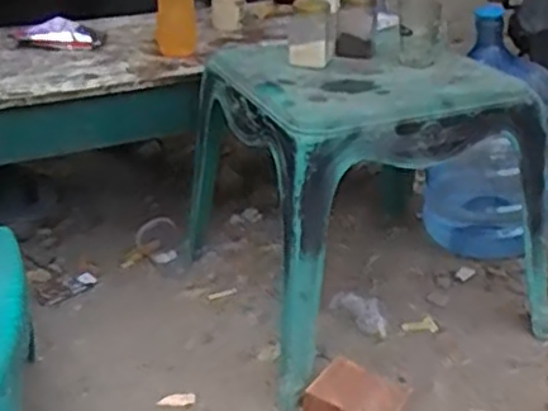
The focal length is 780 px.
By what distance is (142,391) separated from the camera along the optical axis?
3.995 feet

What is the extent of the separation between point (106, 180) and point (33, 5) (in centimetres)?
42.5

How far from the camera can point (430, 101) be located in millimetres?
1132

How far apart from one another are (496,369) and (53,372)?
706 mm

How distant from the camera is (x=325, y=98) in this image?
1126mm

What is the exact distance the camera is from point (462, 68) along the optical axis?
122.7cm

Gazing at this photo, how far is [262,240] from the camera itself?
5.282 feet

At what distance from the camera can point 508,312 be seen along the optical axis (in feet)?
4.564

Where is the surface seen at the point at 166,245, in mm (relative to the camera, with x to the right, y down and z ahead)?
(-212, 79, 1546)

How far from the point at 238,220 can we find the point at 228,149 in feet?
1.191

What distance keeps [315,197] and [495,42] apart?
1.804ft

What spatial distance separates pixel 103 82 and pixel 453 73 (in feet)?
1.925

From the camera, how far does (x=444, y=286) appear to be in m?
1.458

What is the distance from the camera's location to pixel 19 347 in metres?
0.939

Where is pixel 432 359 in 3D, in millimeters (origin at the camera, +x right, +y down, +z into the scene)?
(258, 251, 1290)

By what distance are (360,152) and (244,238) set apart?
0.577m

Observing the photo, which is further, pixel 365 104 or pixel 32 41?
pixel 32 41

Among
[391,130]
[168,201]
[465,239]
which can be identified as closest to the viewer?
[391,130]

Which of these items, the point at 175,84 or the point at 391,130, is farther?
the point at 175,84

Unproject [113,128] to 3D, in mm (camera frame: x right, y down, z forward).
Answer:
(-283, -136, 1377)

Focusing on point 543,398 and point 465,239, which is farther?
point 465,239

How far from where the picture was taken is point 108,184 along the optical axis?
1.734m

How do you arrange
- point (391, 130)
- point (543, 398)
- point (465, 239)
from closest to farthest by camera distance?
1. point (391, 130)
2. point (543, 398)
3. point (465, 239)
